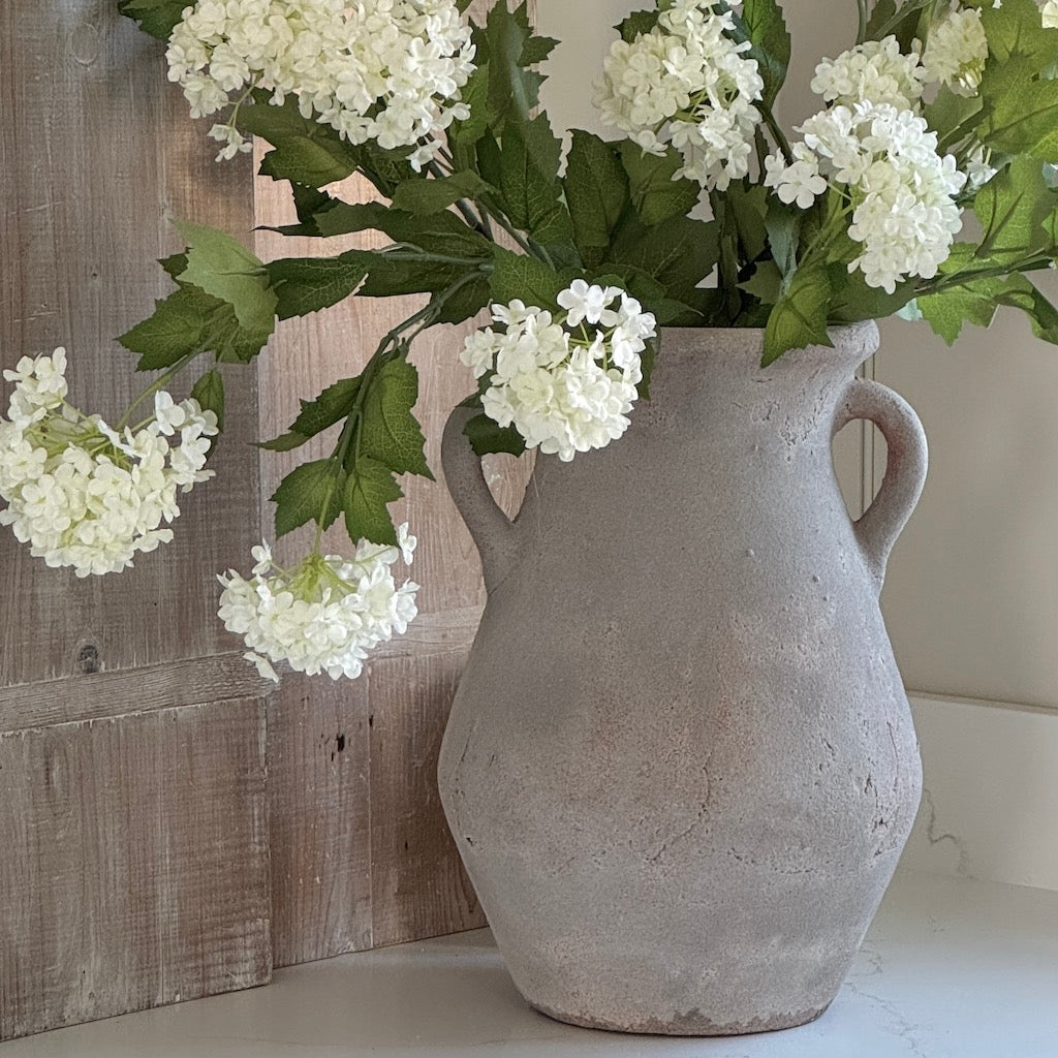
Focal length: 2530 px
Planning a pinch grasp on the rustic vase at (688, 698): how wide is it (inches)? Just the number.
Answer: 8.3
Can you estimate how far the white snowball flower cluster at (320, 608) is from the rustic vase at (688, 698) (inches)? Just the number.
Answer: 7.3
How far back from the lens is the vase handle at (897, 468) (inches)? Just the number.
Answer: 49.3
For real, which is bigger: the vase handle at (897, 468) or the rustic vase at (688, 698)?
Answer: rustic vase
